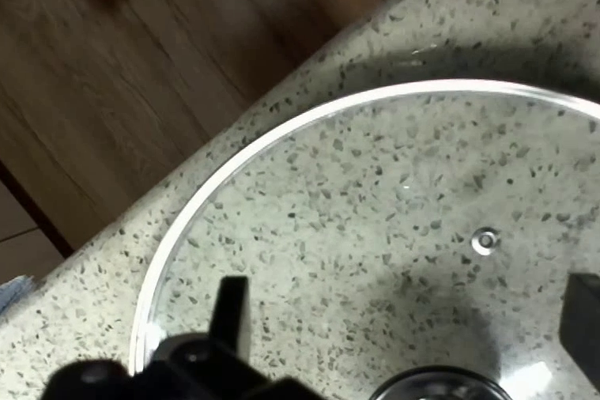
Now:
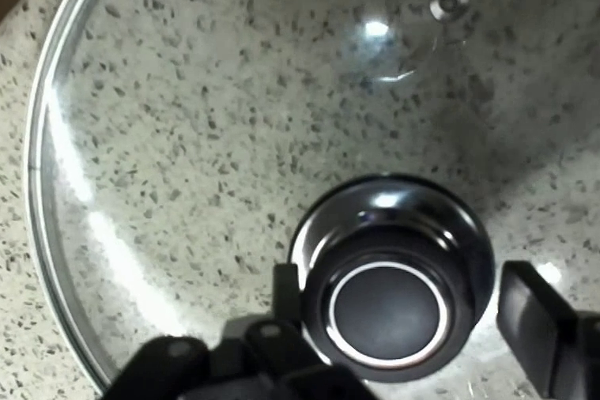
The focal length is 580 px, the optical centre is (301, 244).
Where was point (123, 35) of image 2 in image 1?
[200, 260]
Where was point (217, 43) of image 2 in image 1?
[275, 272]
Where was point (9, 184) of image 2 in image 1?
hidden
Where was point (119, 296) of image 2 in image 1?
out of view
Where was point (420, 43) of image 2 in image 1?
[433, 283]
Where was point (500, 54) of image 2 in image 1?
[495, 296]
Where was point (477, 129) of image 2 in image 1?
[477, 348]
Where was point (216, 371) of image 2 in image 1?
on the gripper
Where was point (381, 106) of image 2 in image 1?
[402, 326]
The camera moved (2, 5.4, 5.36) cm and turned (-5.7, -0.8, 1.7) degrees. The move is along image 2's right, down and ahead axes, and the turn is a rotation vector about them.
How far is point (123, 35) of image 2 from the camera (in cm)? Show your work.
Same point in image 1: (200, 260)
Lens distortion: small
Without the rotation = (200, 260) rotated by (5.7, 0.8, -1.7) degrees = (208, 205)
Disparity in y = 205 − 35 = 170 px
Pixels from centre = 205 − 244 = -39 px
Depth = (focal length × move down − pixels from centre × move ahead) ÷ disparity = (580 × 5.4 − (-39) × 5.36) ÷ 170 = (3132 − (-209.04)) ÷ 170 = 3341.04 ÷ 170 = 19.7 cm
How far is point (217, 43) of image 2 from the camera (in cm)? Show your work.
Same point in image 1: (275, 272)
Lens distortion: small
Without the rotation = (275, 272) rotated by (5.7, 0.8, -1.7) degrees = (283, 215)
Disparity in y = 215 − 43 = 172 px
Pixels from centre = 215 − 244 = -29 px
Depth = (focal length × move down − pixels from centre × move ahead) ÷ disparity = (580 × 5.4 − (-29) × 5.36) ÷ 172 = (3132 − (-155.44)) ÷ 172 = 3287.44 ÷ 172 = 19.1 cm
